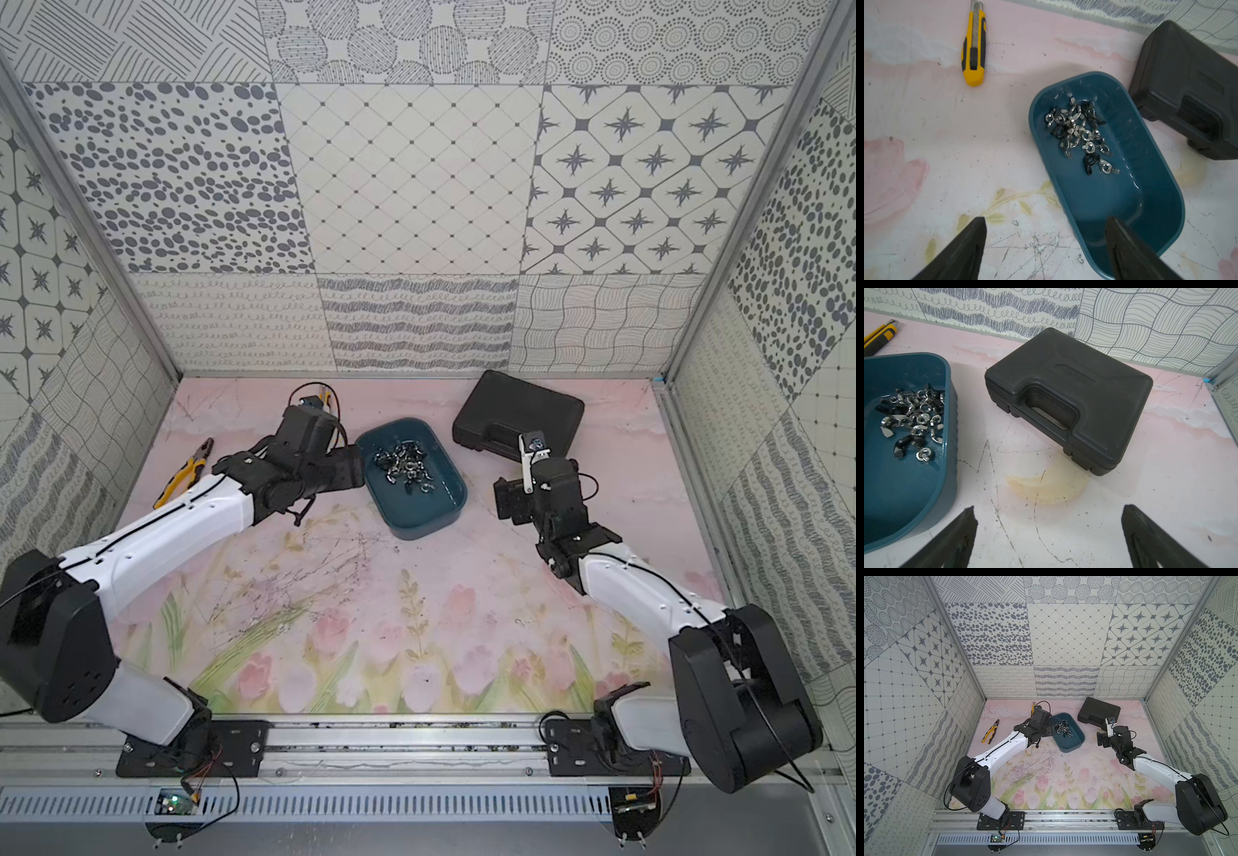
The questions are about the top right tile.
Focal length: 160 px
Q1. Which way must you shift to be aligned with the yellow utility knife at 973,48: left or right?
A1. left

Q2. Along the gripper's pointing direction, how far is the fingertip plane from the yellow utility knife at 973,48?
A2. About 229 mm along the axis.

